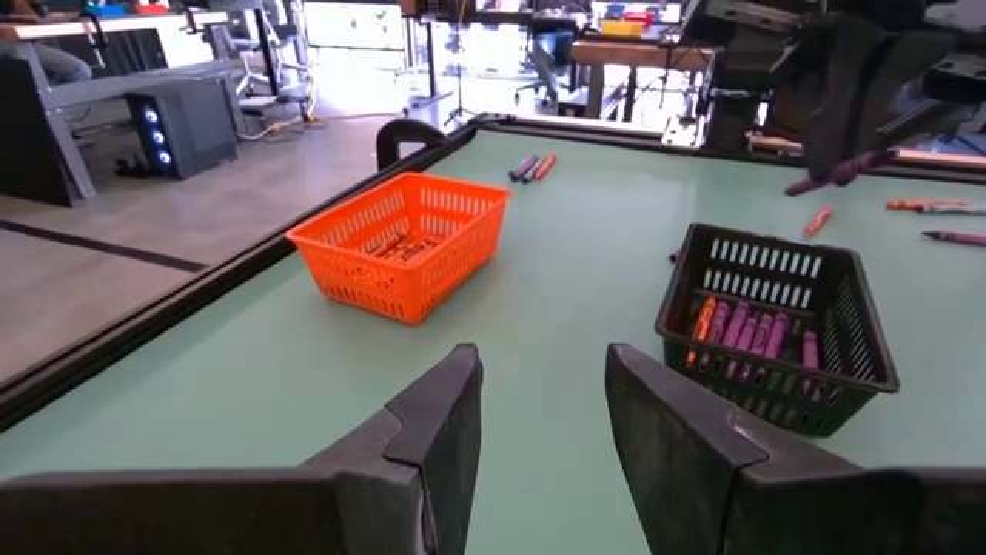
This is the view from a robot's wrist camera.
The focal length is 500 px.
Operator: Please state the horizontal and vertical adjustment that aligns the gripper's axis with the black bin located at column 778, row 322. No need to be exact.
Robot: It's 196 mm right and 98 mm down in the gripper's frame.
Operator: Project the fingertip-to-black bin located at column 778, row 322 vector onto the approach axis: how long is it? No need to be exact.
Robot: Approx. 237 mm.
